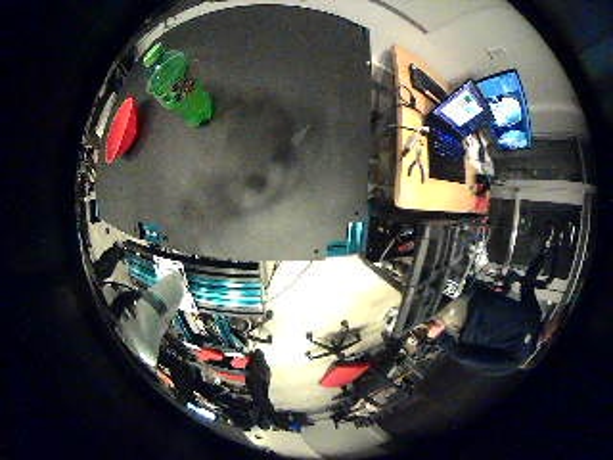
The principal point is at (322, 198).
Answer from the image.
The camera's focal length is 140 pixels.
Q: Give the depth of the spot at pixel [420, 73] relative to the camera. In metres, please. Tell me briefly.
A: The depth is 0.529 m.
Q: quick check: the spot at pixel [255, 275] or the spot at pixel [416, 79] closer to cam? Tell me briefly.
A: Looks like the spot at pixel [255, 275].
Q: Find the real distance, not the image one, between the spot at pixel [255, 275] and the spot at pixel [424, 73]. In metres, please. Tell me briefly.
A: I get 1.143 m.
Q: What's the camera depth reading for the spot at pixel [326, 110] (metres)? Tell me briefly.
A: It's 0.333 m away.
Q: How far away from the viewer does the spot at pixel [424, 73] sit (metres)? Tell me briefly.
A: Depth: 0.546 m.
